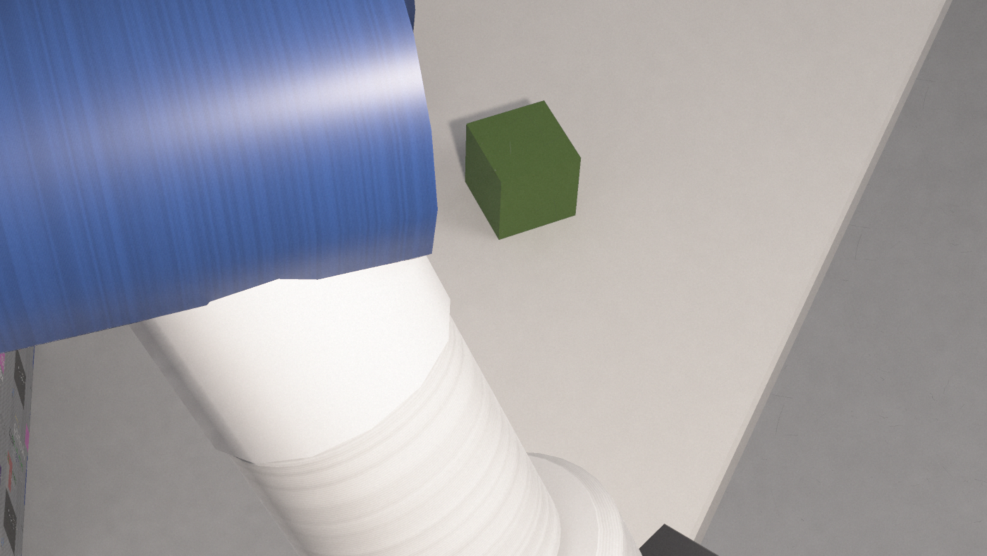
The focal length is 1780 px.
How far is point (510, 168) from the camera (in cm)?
72.8
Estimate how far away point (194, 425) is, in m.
0.687
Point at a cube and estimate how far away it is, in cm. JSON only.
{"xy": [522, 169], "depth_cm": 72.8}
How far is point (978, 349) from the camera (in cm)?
164.9
